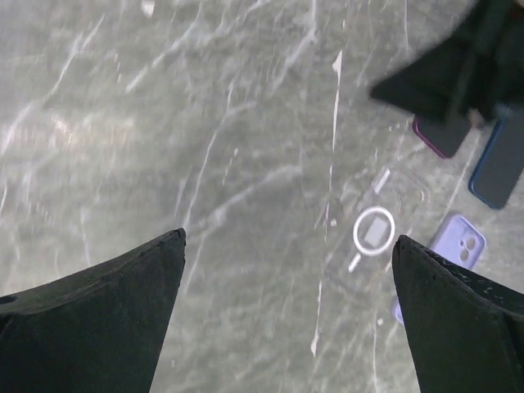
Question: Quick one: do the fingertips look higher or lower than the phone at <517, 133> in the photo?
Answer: Lower

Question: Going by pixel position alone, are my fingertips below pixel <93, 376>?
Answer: No

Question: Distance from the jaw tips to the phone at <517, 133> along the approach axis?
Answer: About 11.0 inches

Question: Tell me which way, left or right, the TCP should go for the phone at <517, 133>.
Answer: Right

